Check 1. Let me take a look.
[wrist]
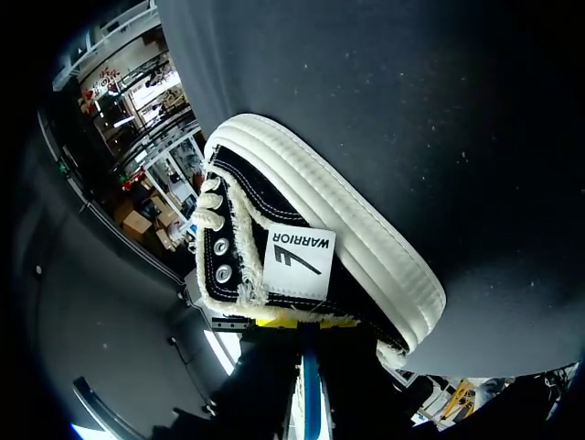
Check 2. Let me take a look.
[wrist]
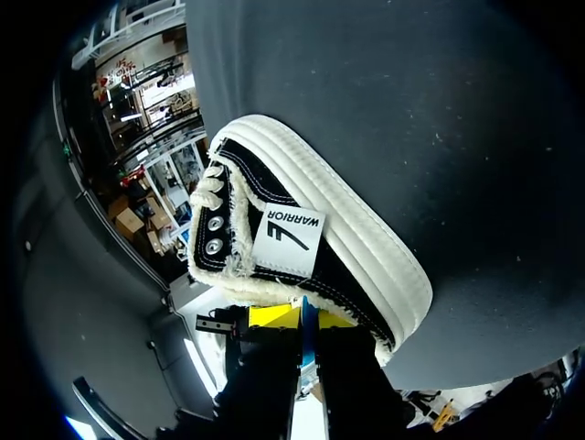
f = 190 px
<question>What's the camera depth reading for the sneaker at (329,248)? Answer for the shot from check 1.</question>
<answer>3.4 in.</answer>
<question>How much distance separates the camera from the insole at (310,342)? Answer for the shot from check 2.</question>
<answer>3.3 in.</answer>
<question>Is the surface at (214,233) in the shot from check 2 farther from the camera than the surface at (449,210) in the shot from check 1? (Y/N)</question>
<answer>Y.</answer>
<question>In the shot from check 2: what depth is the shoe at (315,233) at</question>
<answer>3.7 in.</answer>
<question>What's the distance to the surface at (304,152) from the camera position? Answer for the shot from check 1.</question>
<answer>4.3 in.</answer>
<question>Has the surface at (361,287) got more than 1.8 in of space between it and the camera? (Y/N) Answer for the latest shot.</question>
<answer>Y.</answer>
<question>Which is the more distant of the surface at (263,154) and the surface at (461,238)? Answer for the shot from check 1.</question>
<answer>The surface at (263,154).</answer>
